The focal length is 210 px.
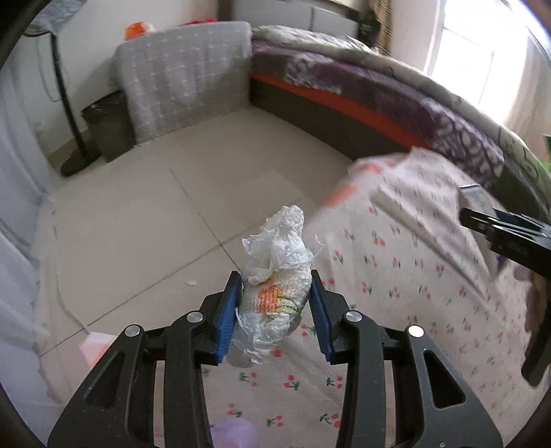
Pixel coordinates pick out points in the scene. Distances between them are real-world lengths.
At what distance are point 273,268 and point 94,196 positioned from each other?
879 mm

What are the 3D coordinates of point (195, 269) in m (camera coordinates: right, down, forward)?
(-0.188, 0.103, 0.467)

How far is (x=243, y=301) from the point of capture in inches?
4.04

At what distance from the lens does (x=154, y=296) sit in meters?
0.41

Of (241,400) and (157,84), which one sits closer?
(241,400)

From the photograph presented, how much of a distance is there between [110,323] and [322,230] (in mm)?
520

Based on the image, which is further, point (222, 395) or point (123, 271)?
point (123, 271)

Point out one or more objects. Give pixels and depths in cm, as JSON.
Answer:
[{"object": "pale tiled floor", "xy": [137, 224], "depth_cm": 53.6}]

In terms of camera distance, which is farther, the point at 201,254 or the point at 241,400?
the point at 201,254

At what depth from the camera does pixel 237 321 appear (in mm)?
96

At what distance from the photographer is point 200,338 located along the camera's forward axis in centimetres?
6.6

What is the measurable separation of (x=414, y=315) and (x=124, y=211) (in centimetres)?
75.9

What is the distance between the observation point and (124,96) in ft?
1.93

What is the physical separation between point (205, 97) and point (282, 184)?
63.6 cm

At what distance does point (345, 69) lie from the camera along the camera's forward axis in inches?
22.34

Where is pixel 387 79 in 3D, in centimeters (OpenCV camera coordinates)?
(37.5, -49.2, 51.5)

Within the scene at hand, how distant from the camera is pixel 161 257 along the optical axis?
47.7 cm

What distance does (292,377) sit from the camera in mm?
129
